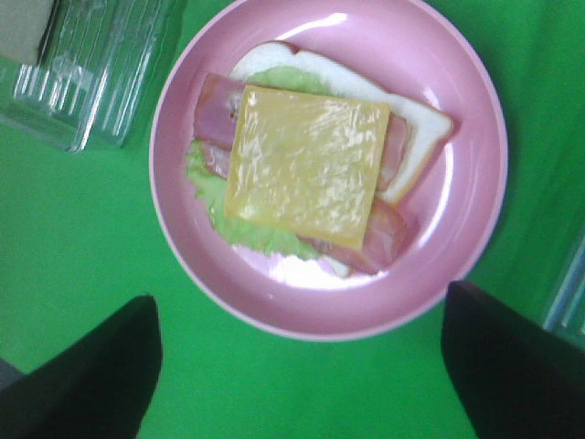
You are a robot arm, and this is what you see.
Input: Still short of the plate at (400, 43) after the jaws advance 200 mm straight ahead?
A) No
B) Yes
Output: A
Input: Which way should I jog the tool to line it up with the plate at (400, 43), left or right?
A) right
B) left
Output: A
Input: What's the vertical misalignment between the gripper heading and the plate at (400, 43), seen in the wrist cam?
A) 64 mm up
B) 64 mm down
Output: A
